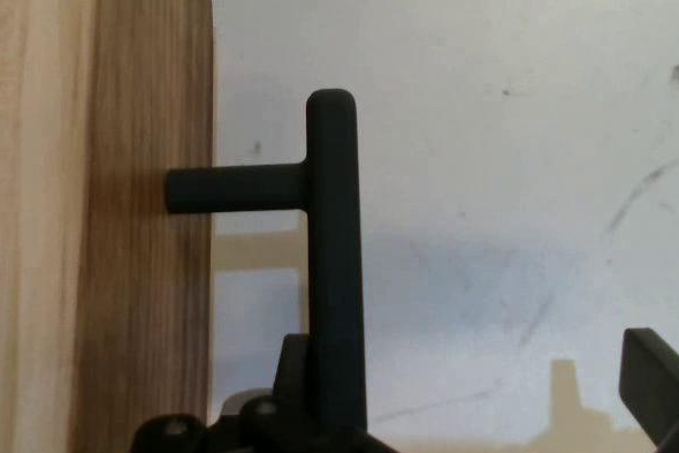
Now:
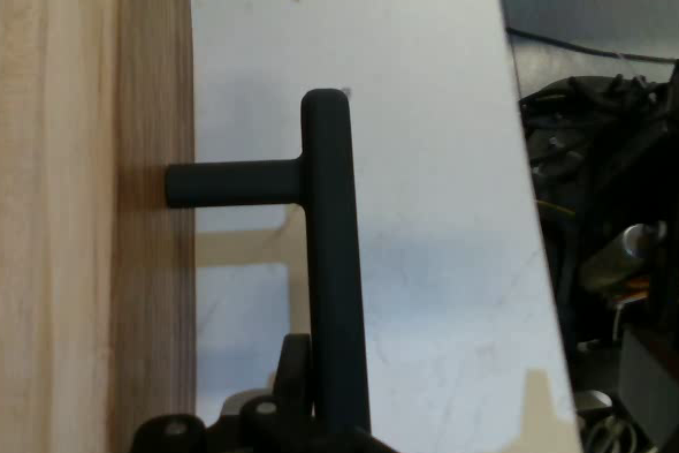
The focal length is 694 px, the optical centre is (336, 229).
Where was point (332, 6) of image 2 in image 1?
out of view
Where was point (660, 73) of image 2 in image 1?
out of view
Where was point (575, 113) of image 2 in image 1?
out of view
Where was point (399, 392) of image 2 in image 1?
out of view
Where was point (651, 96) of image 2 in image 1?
out of view
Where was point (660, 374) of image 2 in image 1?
on the gripper
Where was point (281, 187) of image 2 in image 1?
moved
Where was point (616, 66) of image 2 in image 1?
out of view
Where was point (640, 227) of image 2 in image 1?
out of view
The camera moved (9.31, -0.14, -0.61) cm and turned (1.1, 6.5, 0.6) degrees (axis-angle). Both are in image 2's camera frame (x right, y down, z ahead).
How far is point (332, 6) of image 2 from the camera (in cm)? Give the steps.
In image 1: out of view, so can't triangulate
Depth by eye ≈ 29.6 cm
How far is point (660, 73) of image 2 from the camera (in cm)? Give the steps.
In image 1: out of view, so can't triangulate
Depth by eye ≈ 96.6 cm
